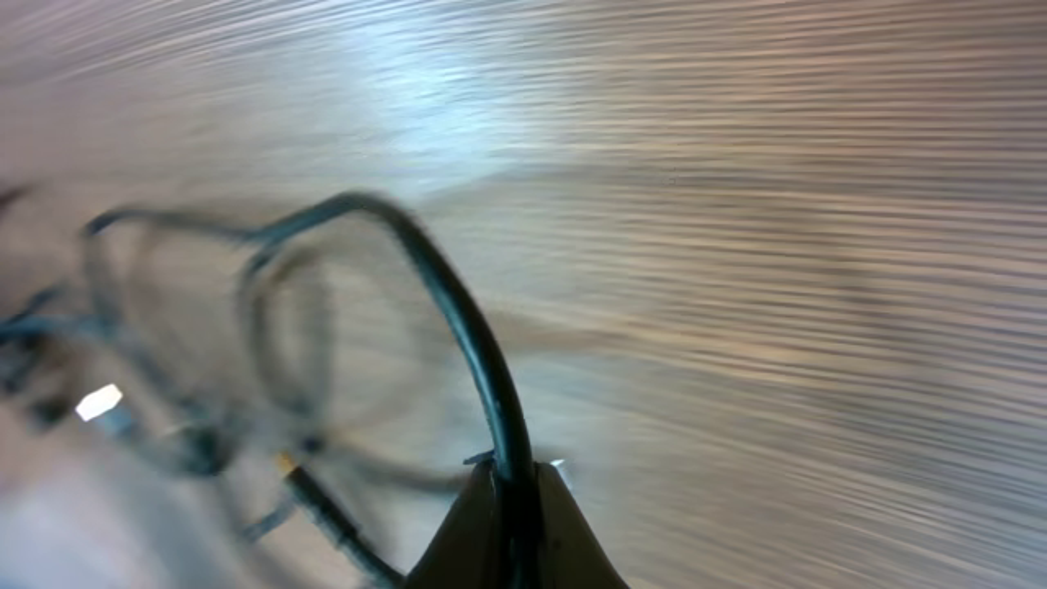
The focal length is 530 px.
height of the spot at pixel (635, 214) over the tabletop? 0.0 cm
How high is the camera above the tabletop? 14.7 cm
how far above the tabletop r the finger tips 7.6 cm
